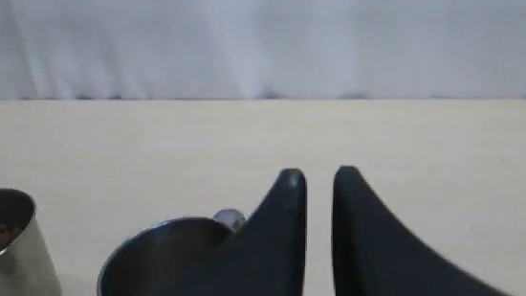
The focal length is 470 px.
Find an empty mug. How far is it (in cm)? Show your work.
Location: (166, 251)
Edges: (98, 291), (237, 210)
Size in the image = √((237 - 98)² + (291 - 210)²) = 161 px
Actual size ≈ 10.8 cm
Distance from the camera = focal length · actual size / size in the image = 470 · 10.8 / 161 = 31.5 cm
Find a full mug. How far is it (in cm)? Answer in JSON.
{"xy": [16, 258], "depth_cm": 31.8}
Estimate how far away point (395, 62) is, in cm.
62.1
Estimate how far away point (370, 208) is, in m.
0.093
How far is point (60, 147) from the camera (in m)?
0.569
